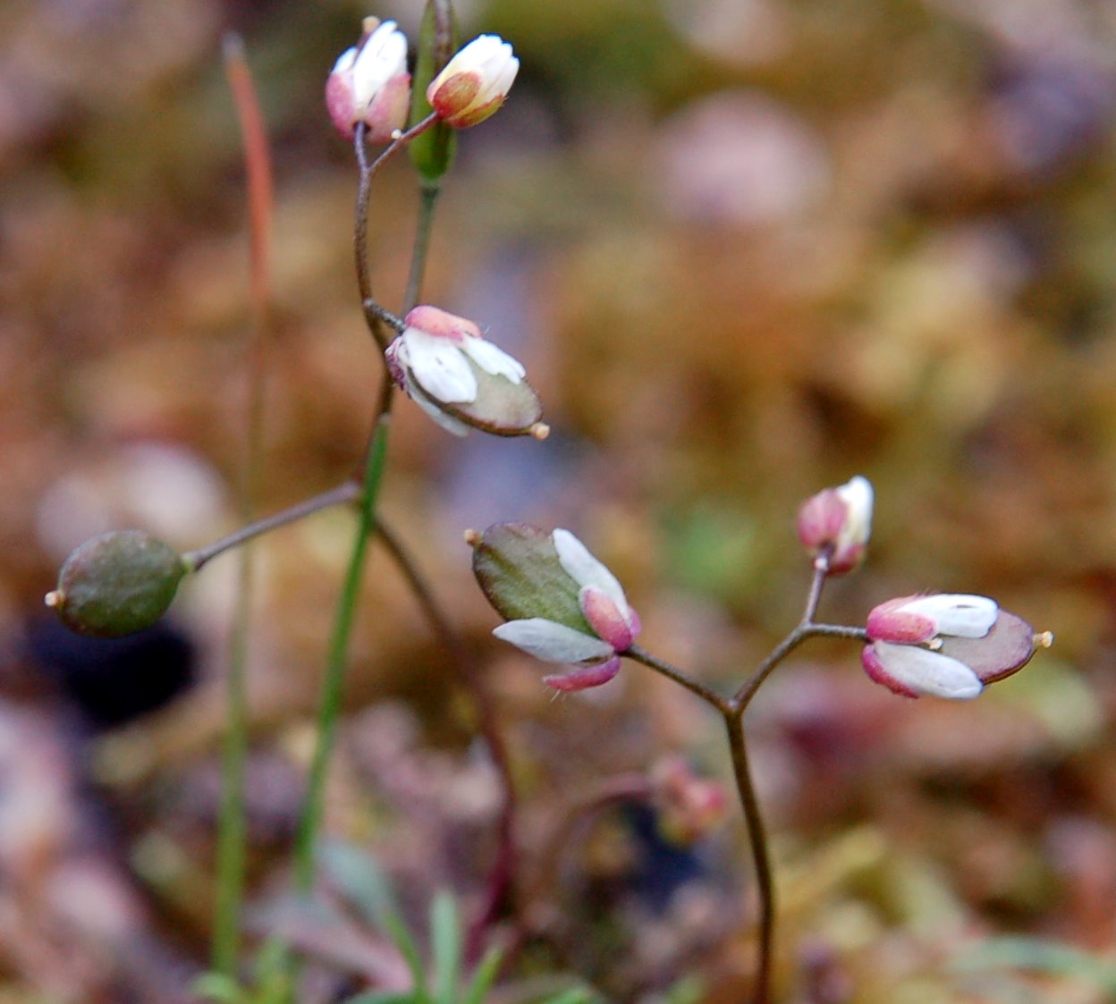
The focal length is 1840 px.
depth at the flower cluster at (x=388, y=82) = 0.06 meters.
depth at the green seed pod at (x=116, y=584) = 0.06 meters.
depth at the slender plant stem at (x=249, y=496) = 0.08 meters.
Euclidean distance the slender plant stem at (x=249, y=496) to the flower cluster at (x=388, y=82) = 0.02 meters.
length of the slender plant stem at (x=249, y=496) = 0.04 meters.
